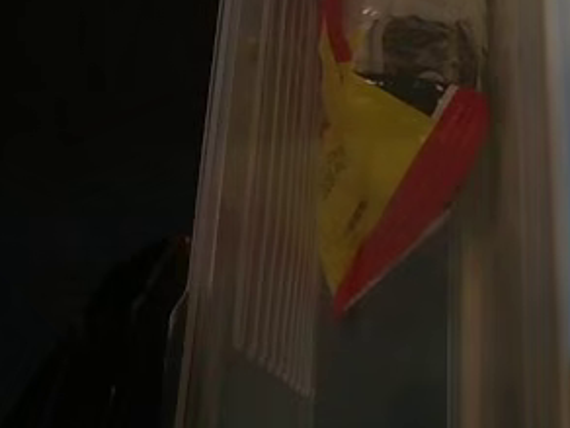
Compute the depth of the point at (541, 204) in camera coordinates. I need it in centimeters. The camera is 9.9 cm from the point at (541, 204).
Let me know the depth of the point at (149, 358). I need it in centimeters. The camera is 9.4 cm from the point at (149, 358).
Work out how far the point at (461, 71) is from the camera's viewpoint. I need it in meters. It's about 0.130 m away.
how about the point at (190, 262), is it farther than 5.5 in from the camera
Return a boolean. False
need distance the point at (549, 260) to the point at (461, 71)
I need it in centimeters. 4.6 cm or so.
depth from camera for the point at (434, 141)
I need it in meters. 0.130 m or so.
